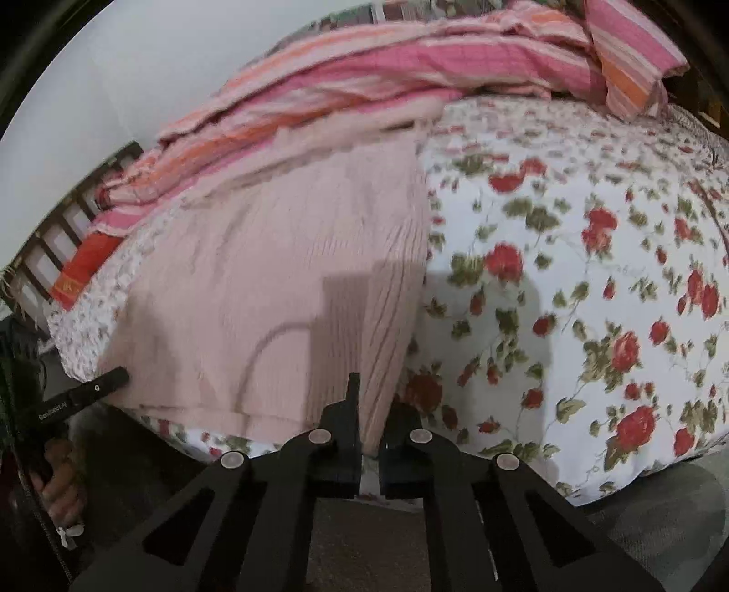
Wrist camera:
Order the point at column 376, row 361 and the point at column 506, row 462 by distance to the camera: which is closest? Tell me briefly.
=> The nearer one is the point at column 506, row 462.
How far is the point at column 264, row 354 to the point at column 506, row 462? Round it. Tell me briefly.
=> The distance is about 5in.
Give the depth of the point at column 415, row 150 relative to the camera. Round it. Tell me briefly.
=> 8in, roughly.
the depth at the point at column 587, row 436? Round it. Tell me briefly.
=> Maybe 3in.
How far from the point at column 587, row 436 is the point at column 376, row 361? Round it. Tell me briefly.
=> Somewhere around 4in.
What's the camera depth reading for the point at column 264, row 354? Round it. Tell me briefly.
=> 6in.
